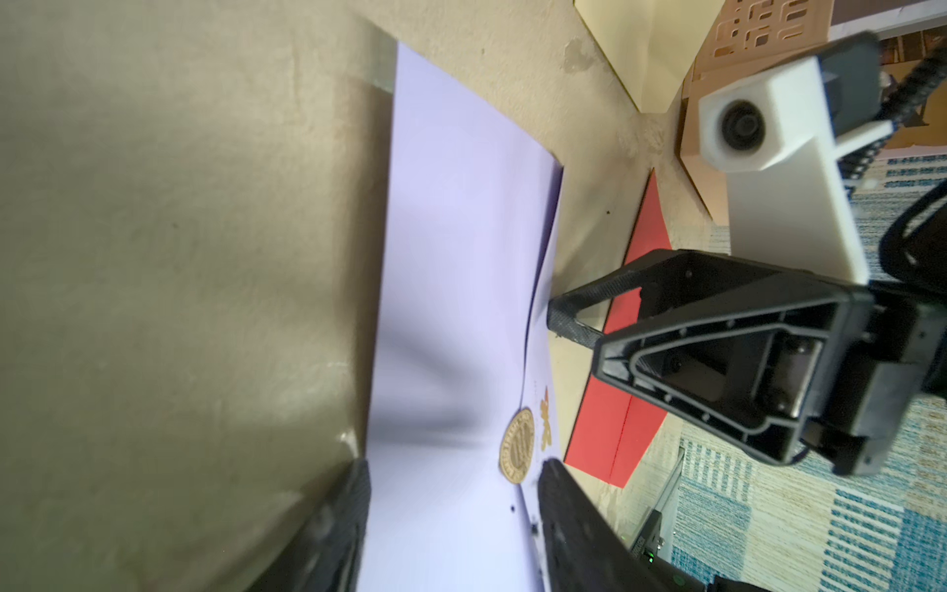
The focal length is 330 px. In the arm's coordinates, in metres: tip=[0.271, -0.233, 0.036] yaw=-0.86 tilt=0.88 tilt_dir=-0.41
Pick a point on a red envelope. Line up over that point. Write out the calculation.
Red envelope: pixel (593, 451)
Spot straight below the gripper: (416, 447)
Offset right in the picture ≈ 0.165 m
Offset up in the picture ≈ -0.077 m
Picture right, in the arm's axes = (cos(yaw), sin(yaw)) = (cos(-0.86), sin(-0.86)) = (0.652, -0.758)
Picture up, in the arm's axes = (-sin(yaw), cos(yaw)) = (0.758, 0.652)
Move = offset right × picture right + offset up × picture up = 0.165 × (0.652, -0.758) + (-0.077) × (0.758, 0.652) = (0.049, -0.175) m
Goal = tip + move = (0.271, -0.233) + (0.049, -0.175) = (0.320, -0.408) m
Distance to move = √(0.049² + (-0.175)²) = 0.182 m
Lined up to begin with (within 0.02 m)? 0.182 ≥ 0.02, so no
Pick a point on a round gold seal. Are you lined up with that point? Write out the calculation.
Round gold seal: pixel (518, 438)
Spot straight below the gripper: (416, 447)
Offset right in the picture ≈ 0.060 m
Offset up in the picture ≈ -0.022 m, after correcting for the viewing angle (in raw pixels, the point is above the landing spot)
Picture right, in the arm's axes = (cos(yaw), sin(yaw)) = (cos(-0.86), sin(-0.86)) = (0.652, -0.758)
Picture up, in the arm's axes = (-sin(yaw), cos(yaw)) = (0.758, 0.652)
Move = offset right × picture right + offset up × picture up = 0.060 × (0.652, -0.758) + (-0.022) × (0.758, 0.652) = (0.022, -0.060) m
Goal = tip + move = (0.271, -0.233) + (0.022, -0.060) = (0.293, -0.293) m
Distance to move = √(0.022² + (-0.060)²) = 0.064 m
Lined up (within 0.02 m)? 0.064 ≥ 0.02, so no
